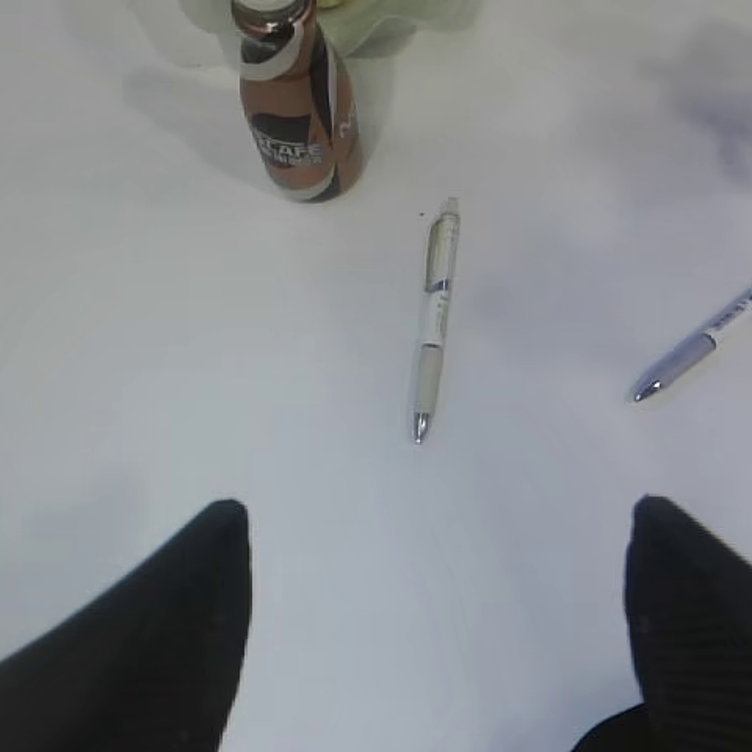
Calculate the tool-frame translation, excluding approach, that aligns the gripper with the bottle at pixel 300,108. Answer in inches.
left by 2.5 inches / up by 1.9 inches
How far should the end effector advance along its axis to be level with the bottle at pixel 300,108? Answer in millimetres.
about 291 millimetres
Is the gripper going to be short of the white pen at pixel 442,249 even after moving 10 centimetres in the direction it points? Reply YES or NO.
YES
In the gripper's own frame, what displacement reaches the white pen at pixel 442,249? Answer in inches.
right by 0.2 inches / down by 1.3 inches / forward by 13.1 inches
